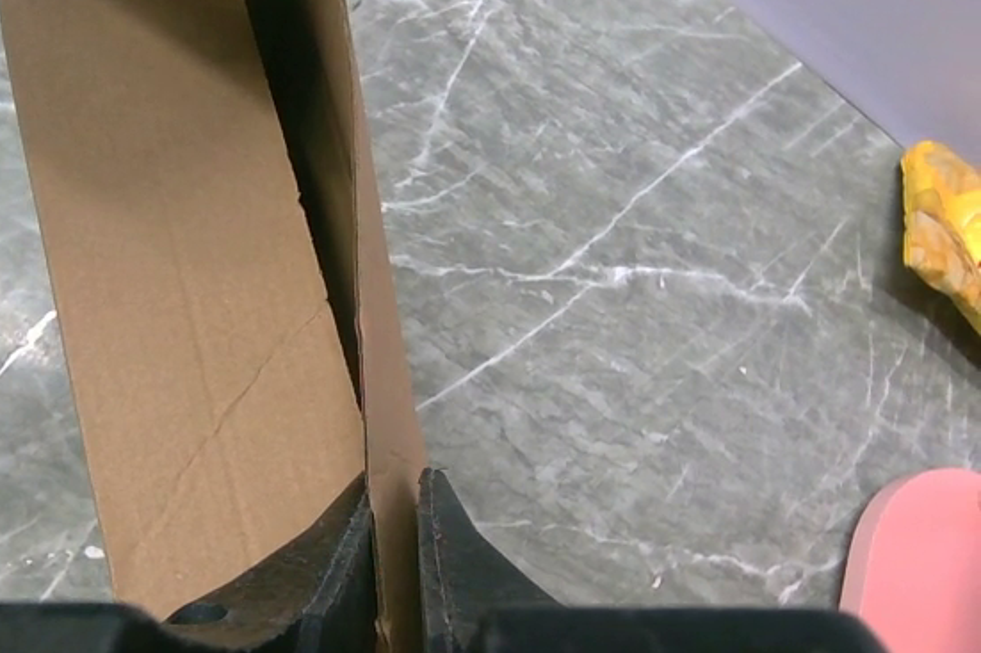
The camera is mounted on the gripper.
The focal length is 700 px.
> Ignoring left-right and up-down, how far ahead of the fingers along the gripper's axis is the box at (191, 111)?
In the gripper's forward direction, the gap from the tips to the box at (191, 111) measures 8.7 cm.
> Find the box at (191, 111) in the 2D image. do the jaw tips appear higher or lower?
In the 2D image, the jaw tips appear lower than the box at (191, 111).
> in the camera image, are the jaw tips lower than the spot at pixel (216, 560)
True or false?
False.
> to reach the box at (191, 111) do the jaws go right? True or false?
False
